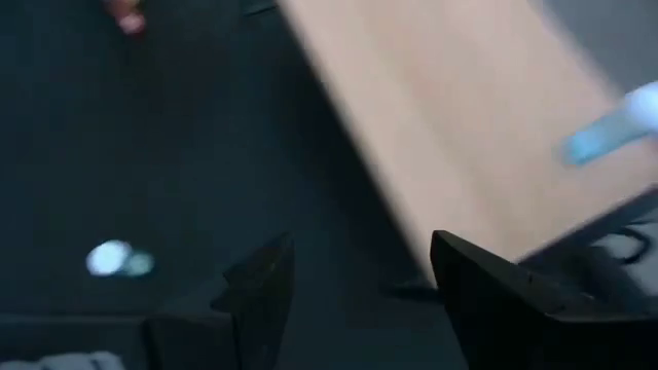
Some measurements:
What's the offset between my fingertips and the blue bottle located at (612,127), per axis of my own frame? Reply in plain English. 16.5 cm right, 1.8 cm up and 11.0 cm forward.
